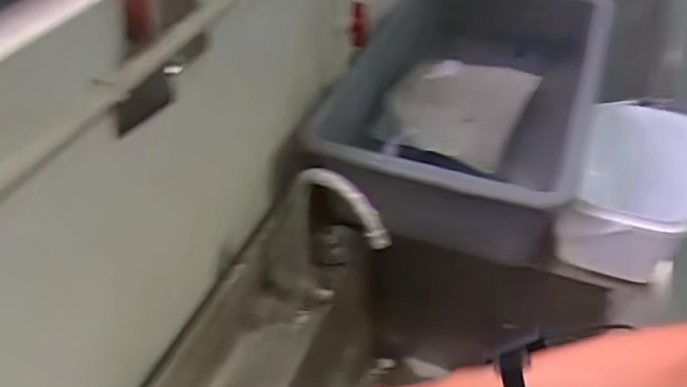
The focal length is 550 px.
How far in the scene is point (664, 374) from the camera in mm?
442

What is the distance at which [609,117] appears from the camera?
103.2 cm

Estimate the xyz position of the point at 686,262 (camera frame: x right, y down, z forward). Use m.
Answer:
(0.771, 0.155, 1.235)

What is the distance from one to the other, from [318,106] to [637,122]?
0.612 m

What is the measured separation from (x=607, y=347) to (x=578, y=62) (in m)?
1.006

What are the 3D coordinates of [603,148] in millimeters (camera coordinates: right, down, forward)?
(506, -87, 1074)

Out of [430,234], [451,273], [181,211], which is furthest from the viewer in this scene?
[451,273]

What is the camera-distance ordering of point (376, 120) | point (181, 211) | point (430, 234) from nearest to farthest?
1. point (181, 211)
2. point (430, 234)
3. point (376, 120)

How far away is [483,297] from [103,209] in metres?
0.856

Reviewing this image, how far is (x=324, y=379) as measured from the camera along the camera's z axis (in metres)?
1.369

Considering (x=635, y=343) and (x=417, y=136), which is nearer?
(x=635, y=343)

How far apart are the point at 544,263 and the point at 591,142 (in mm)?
290

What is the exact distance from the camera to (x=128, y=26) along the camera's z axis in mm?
548

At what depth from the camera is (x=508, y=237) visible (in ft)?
2.900

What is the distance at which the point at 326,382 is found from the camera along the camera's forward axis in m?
1.370

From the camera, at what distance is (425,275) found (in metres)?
1.177

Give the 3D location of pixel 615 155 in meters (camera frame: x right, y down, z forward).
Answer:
(0.538, -0.075, 1.093)

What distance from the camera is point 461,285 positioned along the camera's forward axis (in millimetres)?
1207

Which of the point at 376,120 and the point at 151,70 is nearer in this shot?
the point at 151,70

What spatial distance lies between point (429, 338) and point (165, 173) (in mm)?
846

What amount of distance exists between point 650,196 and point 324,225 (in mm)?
714

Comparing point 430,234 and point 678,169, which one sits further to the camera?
point 678,169

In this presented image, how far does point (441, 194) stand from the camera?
853 mm
